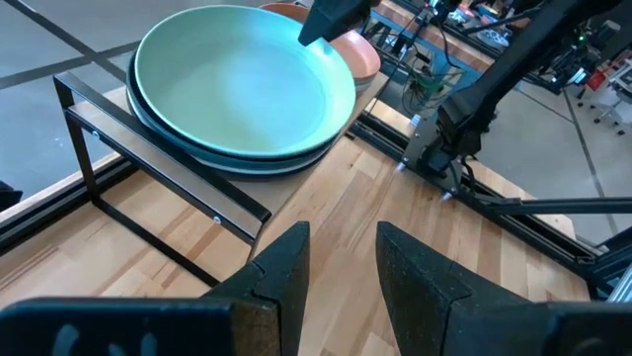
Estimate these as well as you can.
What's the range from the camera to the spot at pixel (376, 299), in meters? 0.427 m
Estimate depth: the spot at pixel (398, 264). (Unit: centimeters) 8.4 cm
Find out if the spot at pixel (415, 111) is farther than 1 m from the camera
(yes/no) yes
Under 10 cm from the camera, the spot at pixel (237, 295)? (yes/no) yes
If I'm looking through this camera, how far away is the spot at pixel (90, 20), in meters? 2.044 m
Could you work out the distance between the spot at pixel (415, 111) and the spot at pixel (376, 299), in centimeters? 234.8 cm
